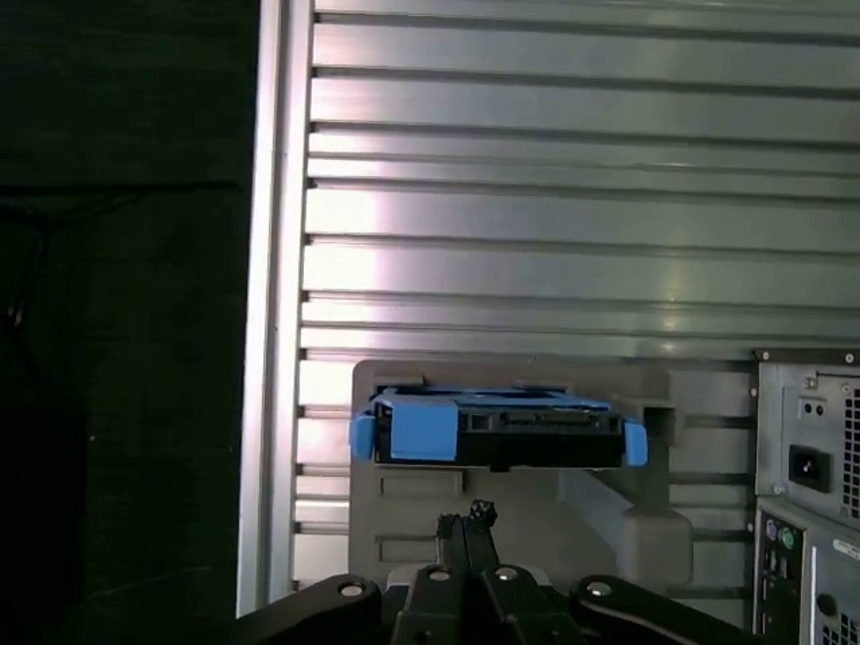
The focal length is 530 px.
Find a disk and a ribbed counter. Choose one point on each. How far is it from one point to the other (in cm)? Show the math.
Disk: pixel (497, 430), depth ≈ 21.3 cm
Ribbed counter: pixel (565, 202), depth ≈ 37.0 cm
Offset in the image plane ≈ 14.5 cm
Depth offset = 37.0 − 21.3 = 15.7 cm
Straight-line distance = √(offset in the image plane² + depth offset²) = √(14.5² + 15.7²) = 21.4 cm
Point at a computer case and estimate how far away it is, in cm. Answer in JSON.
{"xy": [806, 499], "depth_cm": 32.9}
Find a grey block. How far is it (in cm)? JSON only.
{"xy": [633, 520], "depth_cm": 22.4}
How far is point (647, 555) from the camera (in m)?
0.221
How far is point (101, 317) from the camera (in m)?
1.128
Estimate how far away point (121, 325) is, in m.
1.128
